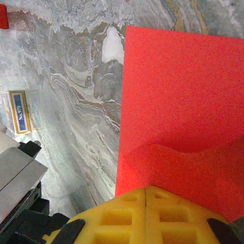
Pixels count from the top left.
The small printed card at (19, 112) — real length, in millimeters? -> Estimated 59 millimeters.
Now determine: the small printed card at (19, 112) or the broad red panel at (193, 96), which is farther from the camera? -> The small printed card, by depth.
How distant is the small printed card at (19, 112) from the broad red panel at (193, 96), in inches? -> About 10.6 inches.
